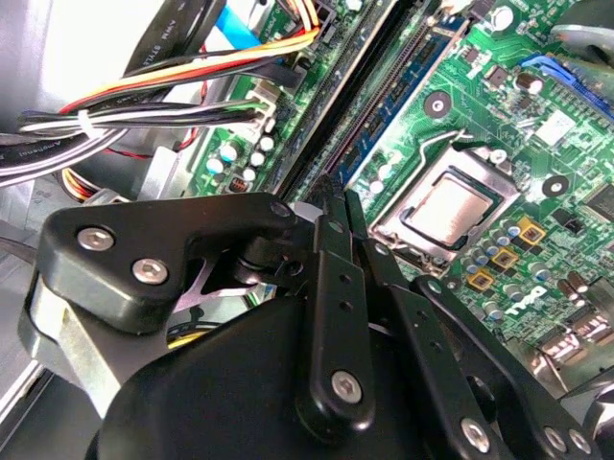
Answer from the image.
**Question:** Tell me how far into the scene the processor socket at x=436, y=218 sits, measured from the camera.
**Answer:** Roughly 19.1 cm from the viewpoint.

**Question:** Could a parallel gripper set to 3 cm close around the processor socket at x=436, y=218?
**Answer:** no

